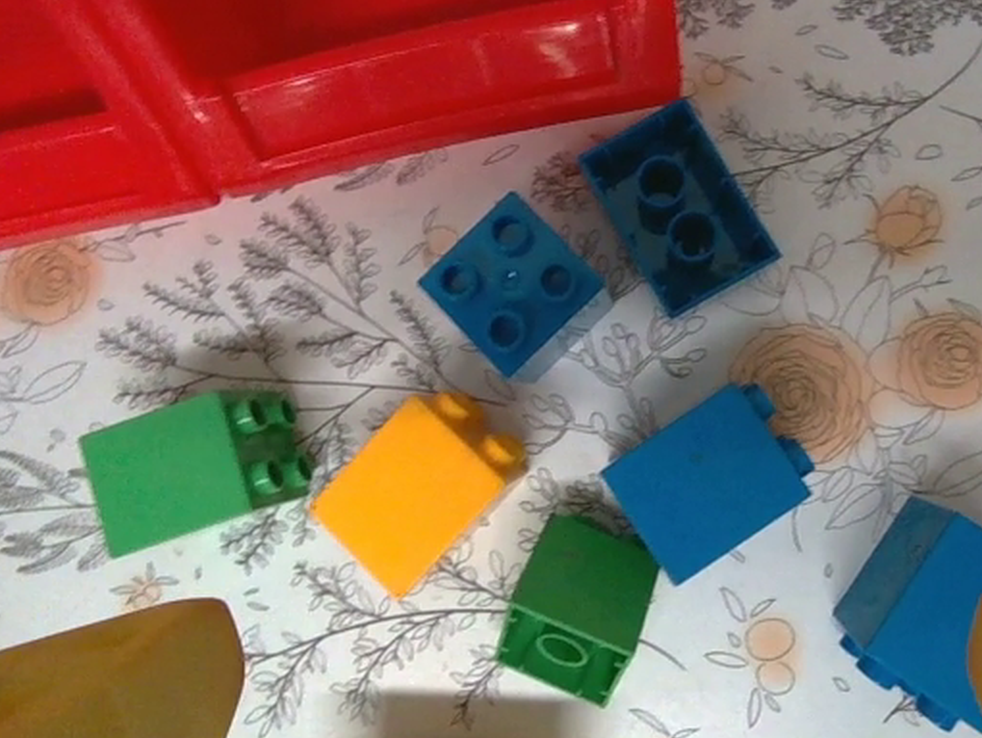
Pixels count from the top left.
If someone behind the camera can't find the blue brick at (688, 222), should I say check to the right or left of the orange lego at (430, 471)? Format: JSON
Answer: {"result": "right"}
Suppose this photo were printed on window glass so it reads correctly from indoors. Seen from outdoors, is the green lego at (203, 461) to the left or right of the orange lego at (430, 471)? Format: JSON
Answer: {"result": "right"}
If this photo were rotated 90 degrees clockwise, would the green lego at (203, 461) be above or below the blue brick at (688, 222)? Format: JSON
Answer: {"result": "above"}
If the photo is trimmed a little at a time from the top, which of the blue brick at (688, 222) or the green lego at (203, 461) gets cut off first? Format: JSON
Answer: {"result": "the blue brick"}
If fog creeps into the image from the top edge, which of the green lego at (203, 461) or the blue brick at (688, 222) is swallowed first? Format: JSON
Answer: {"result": "the blue brick"}
